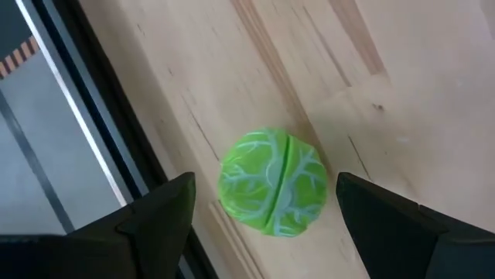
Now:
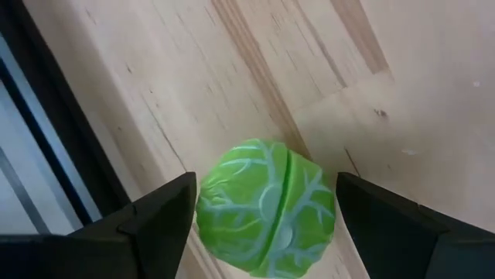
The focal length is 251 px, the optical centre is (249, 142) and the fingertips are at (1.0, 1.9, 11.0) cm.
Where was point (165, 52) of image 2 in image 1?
[200, 58]
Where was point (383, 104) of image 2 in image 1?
[380, 100]
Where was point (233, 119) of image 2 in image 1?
[256, 113]
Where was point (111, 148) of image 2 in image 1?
[154, 137]
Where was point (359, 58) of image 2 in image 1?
[360, 62]
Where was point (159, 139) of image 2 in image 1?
[194, 129]
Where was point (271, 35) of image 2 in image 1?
[289, 44]
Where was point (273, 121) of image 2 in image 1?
[289, 115]
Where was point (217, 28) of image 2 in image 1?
[244, 38]
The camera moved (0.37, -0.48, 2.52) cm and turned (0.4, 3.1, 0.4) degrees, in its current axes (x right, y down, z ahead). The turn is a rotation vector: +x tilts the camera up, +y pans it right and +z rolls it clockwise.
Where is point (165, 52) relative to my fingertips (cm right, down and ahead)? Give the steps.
Match in image 1: (200, 58)
Lens distortion: small, but the shift is too small to rely on once the turn is undone
Estimated depth ≈ 11.7 cm
Right of the camera = (x - centre x) * depth / focal length = (165 - 249) * 11.7 / 251 = -3.9 cm
Down from the camera = (y - centre y) * depth / focal length = (52 - 142) * 11.7 / 251 = -4.2 cm
Offset = (right, down, depth) - fingertips = (-3.9, -4.2, 11.7) - (1.0, 1.9, 11.0) = (-4.9, -6.1, 0.7) cm
If I closed now, would that point be between the fingertips? no
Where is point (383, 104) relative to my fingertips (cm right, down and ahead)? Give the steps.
Match in image 1: (380, 100)
Lens distortion: small
With the camera's turn undone = (380, 100) rotated by (-0.4, -3.1, -0.4) degrees = (363, 102)
Shift in x = 363 - 383 = -20 px
Pixels from centre = 363 - 249 = 114 px
Depth = (focal length * move right - pixels from centre * move ahead) / shift = (251 * 0.37 - 114 * 2.52) / (-20) = (92.87 - 287.28) / (-20) = -194.41 / (-20) = 9.7 cm
Right of the camera = (x - centre x) * depth / focal length = (383 - 249) * 9.7 / 251 = 5.2 cm
Down from the camera = (y - centre y) * depth / focal length = (104 - 142) * 9.7 / 251 = -1.5 cm
Offset = (right, down, depth) - fingertips = (5.2, -1.5, 9.7) - (1.0, 1.9, 11.0) = (4.2, -3.4, -1.3) cm
If I closed now, would that point be between the fingertips? no
